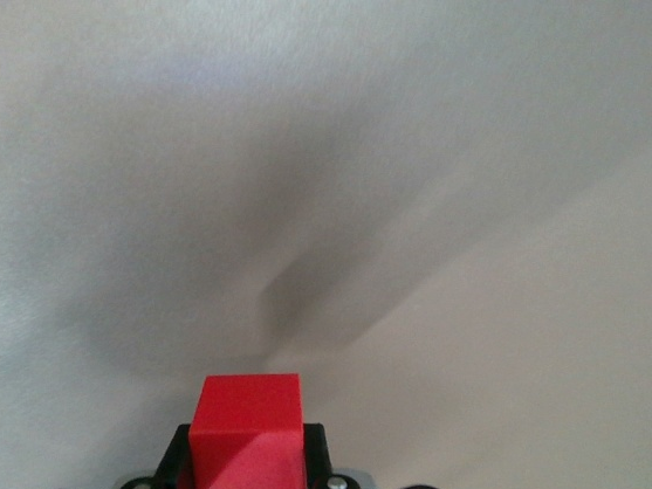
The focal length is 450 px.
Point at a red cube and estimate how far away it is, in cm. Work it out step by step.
Location: (247, 426)
Endpoints: (191, 449), (302, 445)
Size in pixels = √((302 - 191)² + (449 - 445)²) = 111 px
Real size ≈ 3.4 cm
Depth = focal length · real size / size in pixels = 450 · 3.4 / 111 = 13.8 cm
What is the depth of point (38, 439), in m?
0.219
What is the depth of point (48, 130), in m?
0.161
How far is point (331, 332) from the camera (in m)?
0.208
